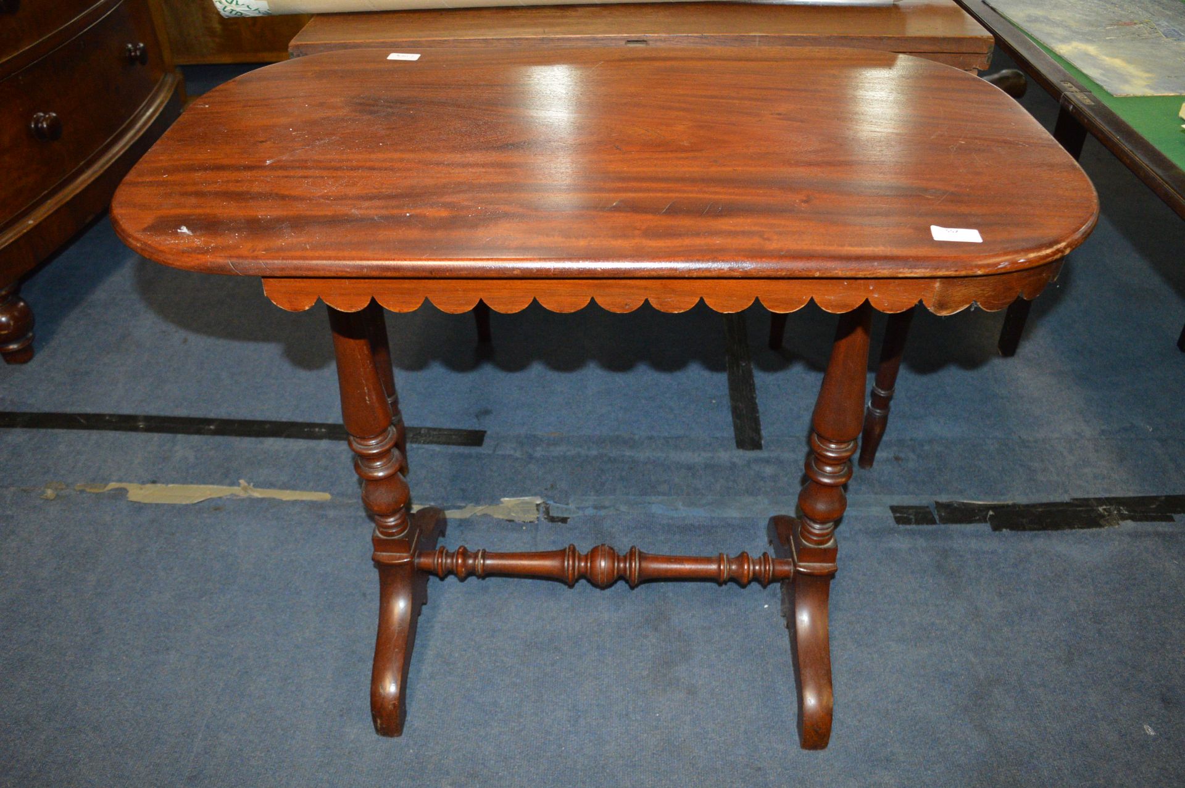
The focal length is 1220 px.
1. Quick check: width of the dark wooden table leg seen at (823, 524)?
Options: 7 cm | 2 cm | 1 cm | 4 cm
7 cm
2. Roughly how long would you say the table top seen at (602, 168) is?
Options: 94 cm | 57 cm
94 cm
3. What depth would a depth sensor at the camera report for the table top seen at (602, 168)?
Options: 120 cm | 177 cm
120 cm
